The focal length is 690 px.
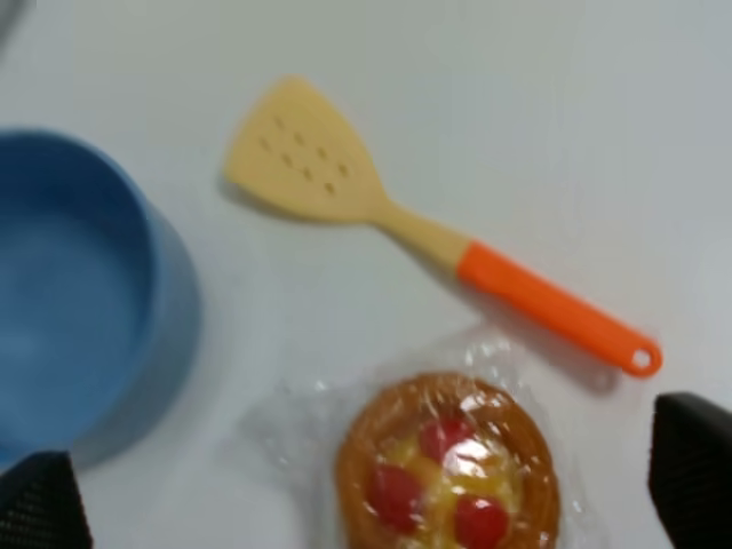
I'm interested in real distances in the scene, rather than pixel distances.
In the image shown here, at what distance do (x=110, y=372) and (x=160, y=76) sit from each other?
0.435 ft

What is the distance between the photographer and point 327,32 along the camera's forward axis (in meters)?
0.305

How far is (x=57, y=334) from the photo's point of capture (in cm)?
27.6

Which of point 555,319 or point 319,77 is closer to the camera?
point 555,319

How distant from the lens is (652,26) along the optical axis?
0.920 ft

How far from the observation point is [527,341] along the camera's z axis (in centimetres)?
25.2

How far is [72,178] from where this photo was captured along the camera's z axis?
26.4 cm

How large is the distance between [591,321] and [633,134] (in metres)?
0.081

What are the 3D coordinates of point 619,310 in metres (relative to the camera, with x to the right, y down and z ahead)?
(0.090, 0.014, 0.247)

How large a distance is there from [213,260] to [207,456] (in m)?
0.077

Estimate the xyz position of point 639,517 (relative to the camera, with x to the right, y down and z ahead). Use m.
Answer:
(0.090, 0.081, 0.229)

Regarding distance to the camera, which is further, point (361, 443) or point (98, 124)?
point (98, 124)

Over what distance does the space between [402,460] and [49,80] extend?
9.21 inches

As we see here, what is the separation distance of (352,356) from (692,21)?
0.188 metres

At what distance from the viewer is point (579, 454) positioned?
0.237m

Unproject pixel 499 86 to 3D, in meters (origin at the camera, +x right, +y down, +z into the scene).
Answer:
(0.054, -0.075, 0.283)

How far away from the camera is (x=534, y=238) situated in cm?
26.0

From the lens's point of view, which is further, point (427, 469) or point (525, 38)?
point (525, 38)

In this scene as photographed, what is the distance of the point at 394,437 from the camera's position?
234 mm

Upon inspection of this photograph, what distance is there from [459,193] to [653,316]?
8.3 cm

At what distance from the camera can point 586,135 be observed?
0.270 m
